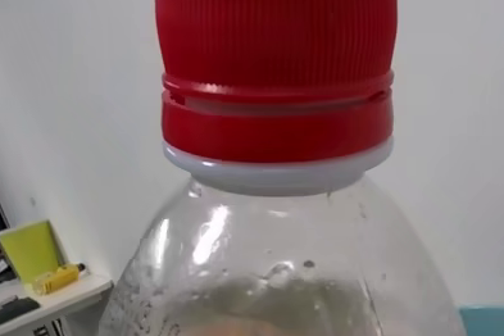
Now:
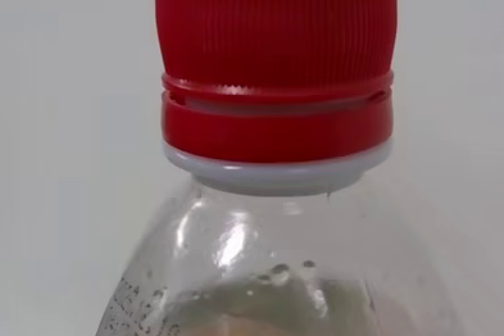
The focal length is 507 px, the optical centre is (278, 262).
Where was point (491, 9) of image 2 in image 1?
out of view
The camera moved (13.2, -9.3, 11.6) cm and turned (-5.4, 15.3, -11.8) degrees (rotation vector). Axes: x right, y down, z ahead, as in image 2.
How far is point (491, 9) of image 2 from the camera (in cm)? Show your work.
In image 1: out of view, so can't triangulate
Depth ≈ 21.6 cm
